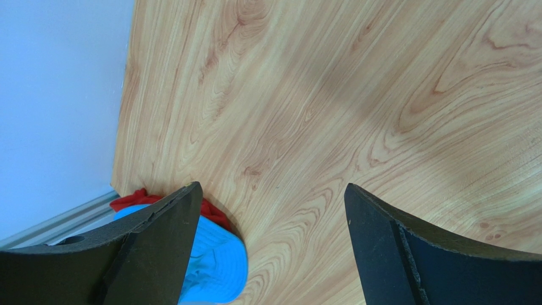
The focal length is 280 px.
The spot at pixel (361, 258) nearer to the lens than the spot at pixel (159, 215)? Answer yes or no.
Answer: No
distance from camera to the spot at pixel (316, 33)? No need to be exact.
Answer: Approx. 23 cm
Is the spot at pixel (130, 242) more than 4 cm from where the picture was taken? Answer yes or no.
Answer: Yes
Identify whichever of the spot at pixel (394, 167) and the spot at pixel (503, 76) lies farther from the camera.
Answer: The spot at pixel (394, 167)
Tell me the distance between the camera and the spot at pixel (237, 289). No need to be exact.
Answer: Approx. 42 cm
